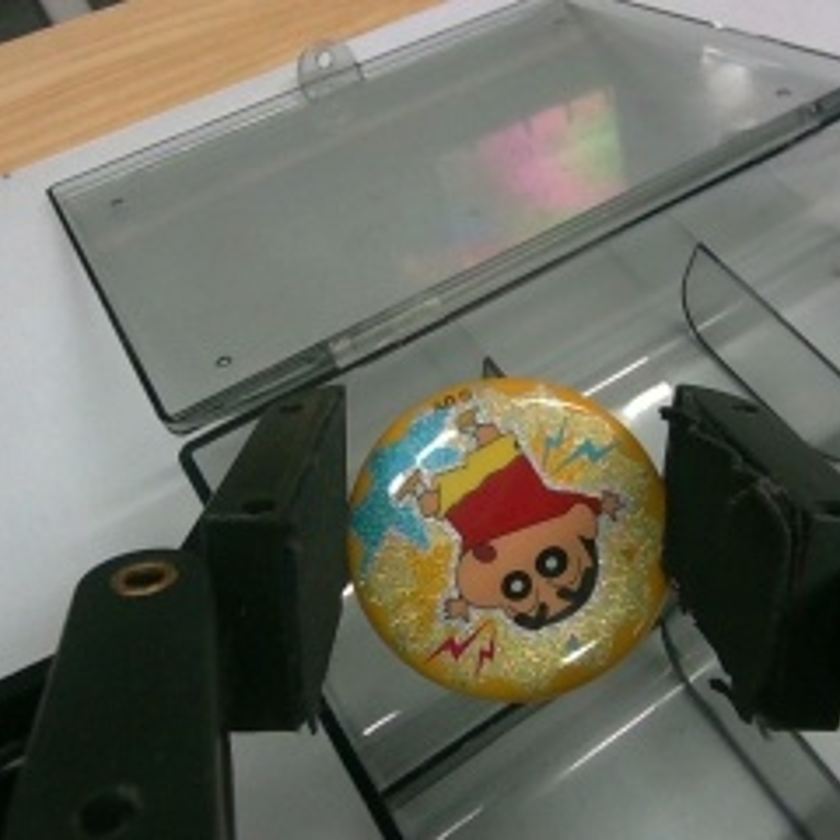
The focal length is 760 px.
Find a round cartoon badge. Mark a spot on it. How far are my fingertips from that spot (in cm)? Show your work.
Where the fingertips would meet: at (505, 433), depth ≈ 11.2 cm
Round cartoon badge: at (505, 498), depth ≈ 9.2 cm
Forward = object depth − fingertip depth = 9.2 − 11.2 = -2.0 cm
Right of the fingertips ≈ -0.2 cm
Down from the fingertips ≈ 0.7 cm
Distance = √(forward² + right² + down²) = √((-2.0)² + (-0.2)² + 0.7²) = 2.1 cm
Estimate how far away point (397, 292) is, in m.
0.198
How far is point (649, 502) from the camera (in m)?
0.092
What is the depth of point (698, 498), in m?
0.083
